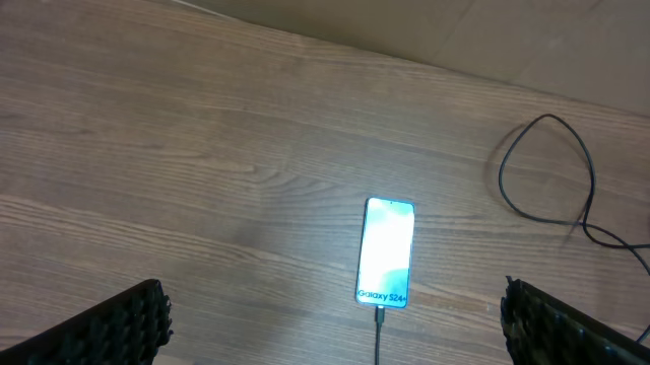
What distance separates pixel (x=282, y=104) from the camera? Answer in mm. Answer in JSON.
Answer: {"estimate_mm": 543}
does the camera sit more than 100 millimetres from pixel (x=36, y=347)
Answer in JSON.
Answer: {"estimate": false}
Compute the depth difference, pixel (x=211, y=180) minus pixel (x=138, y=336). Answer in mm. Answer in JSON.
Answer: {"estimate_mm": 415}
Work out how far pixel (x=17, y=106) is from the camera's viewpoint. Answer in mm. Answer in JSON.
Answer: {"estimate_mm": 501}
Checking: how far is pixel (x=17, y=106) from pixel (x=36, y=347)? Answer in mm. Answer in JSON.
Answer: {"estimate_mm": 624}
